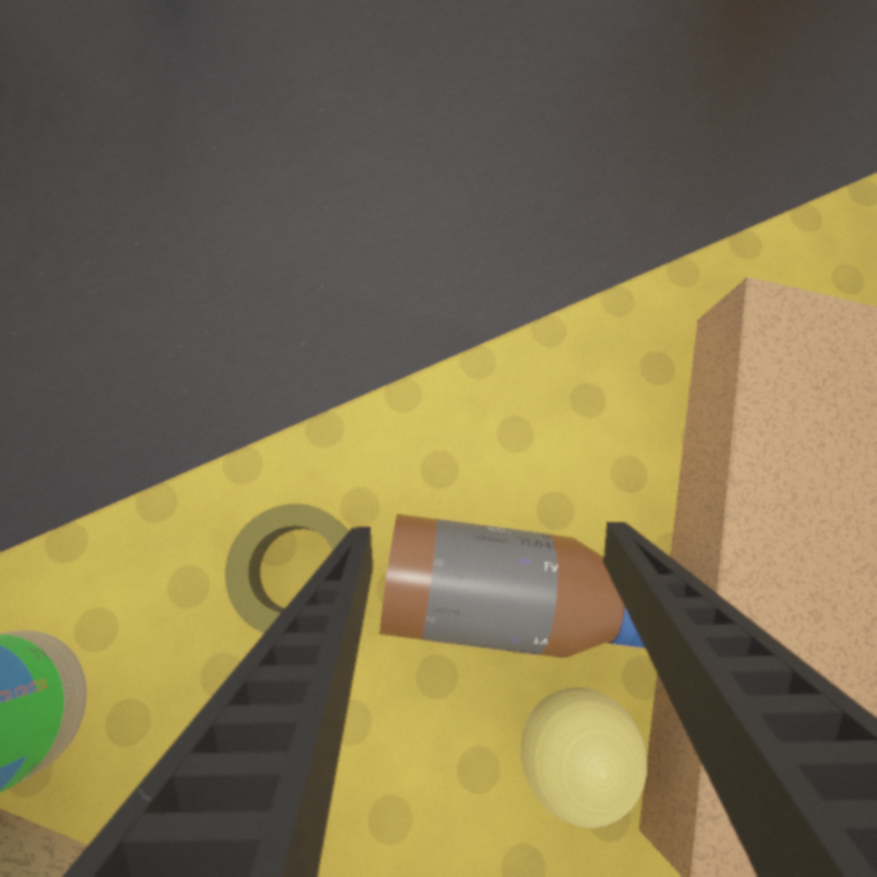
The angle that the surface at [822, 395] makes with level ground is 0 deg.
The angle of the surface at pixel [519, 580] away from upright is 82 deg.
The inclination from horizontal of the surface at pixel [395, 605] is 28 deg.
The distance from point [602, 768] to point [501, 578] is 7 centimetres.
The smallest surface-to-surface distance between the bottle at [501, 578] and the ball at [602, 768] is 1 centimetre.
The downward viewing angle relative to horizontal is 76 deg.
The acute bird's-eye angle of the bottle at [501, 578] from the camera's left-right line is 7 deg.
